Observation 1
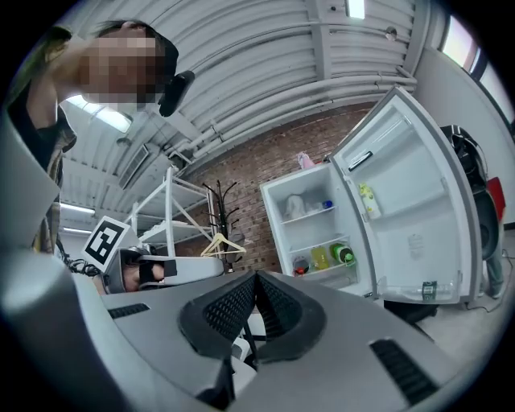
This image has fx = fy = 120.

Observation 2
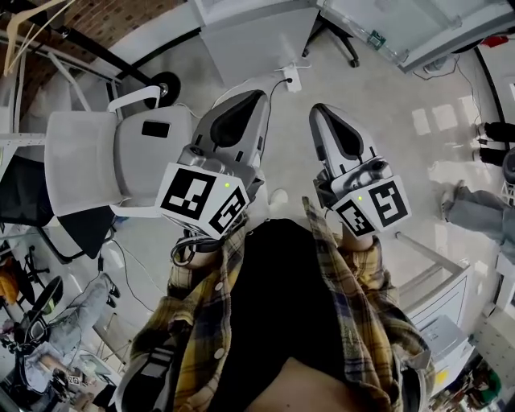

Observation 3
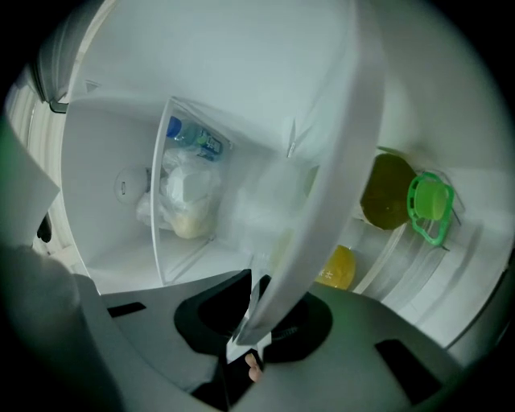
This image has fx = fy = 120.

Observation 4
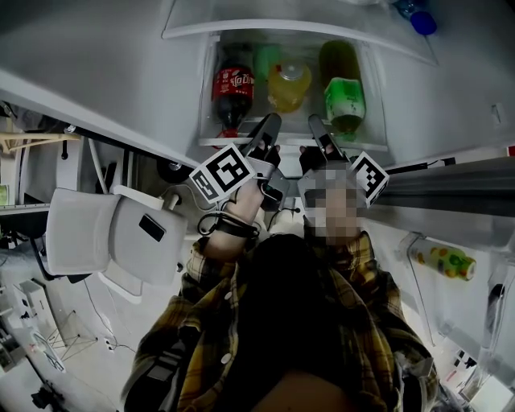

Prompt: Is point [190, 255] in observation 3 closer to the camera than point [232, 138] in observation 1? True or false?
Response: True.

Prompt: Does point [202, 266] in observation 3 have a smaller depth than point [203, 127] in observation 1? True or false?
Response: True.

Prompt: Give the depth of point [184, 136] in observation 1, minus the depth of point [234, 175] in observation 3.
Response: 1.14 m.

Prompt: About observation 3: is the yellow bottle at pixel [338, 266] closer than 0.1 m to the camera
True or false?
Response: False.

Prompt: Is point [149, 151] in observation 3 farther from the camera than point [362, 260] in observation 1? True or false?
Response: False.

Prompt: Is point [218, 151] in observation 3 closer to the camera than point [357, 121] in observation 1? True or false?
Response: True.

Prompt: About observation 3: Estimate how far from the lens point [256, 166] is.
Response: 0.40 m.

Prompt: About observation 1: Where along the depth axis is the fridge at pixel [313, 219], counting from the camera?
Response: 1.02 m.

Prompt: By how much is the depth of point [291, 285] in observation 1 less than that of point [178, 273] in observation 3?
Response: 0.21 m.

